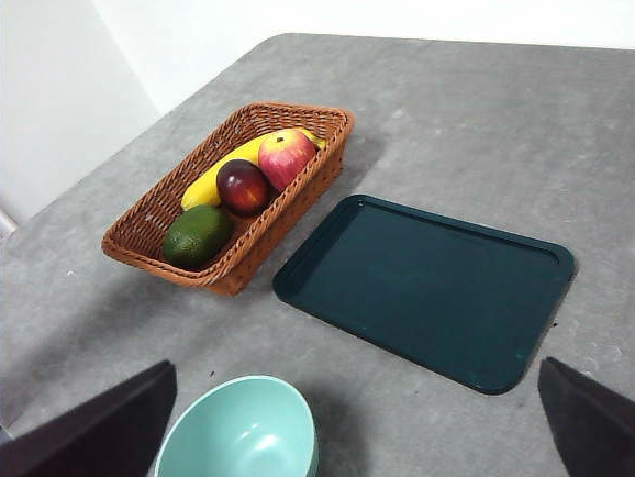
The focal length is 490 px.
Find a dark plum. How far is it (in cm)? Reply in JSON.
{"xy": [243, 187], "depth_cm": 57.1}
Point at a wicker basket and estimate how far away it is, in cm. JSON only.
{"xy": [140, 219], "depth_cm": 59.2}
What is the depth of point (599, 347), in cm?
39.7
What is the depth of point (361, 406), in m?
0.413
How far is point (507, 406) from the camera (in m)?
0.384
